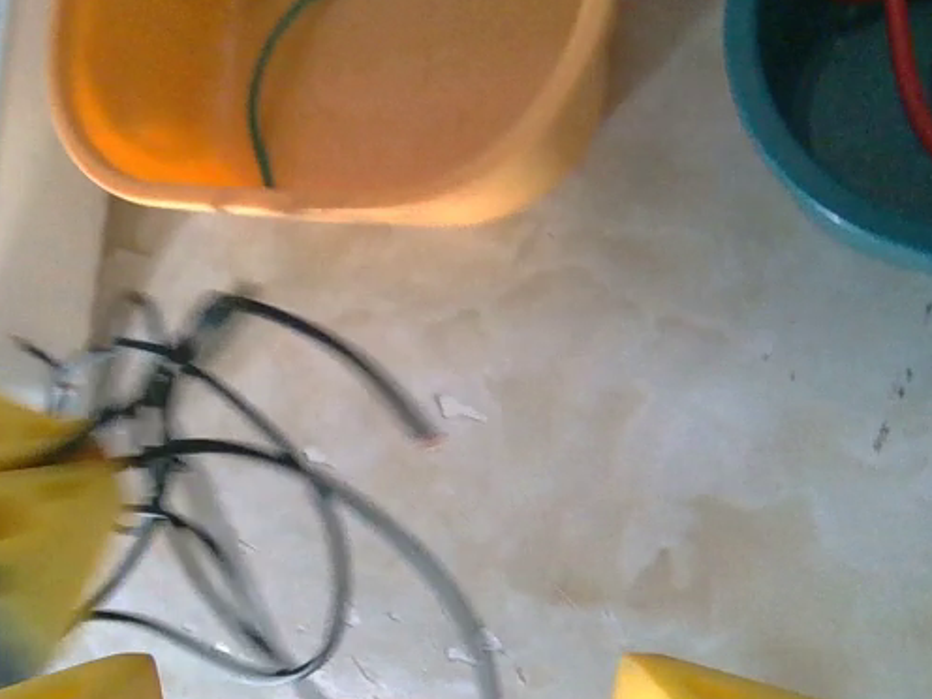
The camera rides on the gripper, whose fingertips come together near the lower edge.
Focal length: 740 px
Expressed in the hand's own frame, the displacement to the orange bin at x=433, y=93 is 1.6 centimetres right, 6.2 centimetres up and 18.2 centimetres forward.
